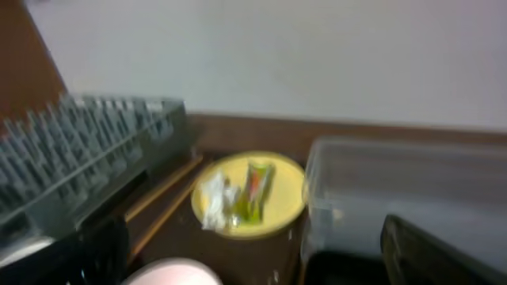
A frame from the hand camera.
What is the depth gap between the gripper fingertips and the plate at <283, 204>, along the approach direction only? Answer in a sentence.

Depth-wise, along the approach, the plate at <283, 204> lies in front of the fingers by 24.0 centimetres.

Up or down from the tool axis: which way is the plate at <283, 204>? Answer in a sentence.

In the tool frame, pointing straight at the plate at <283, 204> requires the gripper to move down.

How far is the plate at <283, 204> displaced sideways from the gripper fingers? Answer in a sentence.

The off-center distance of the plate at <283, 204> from the gripper centerline is 4.8 centimetres right.

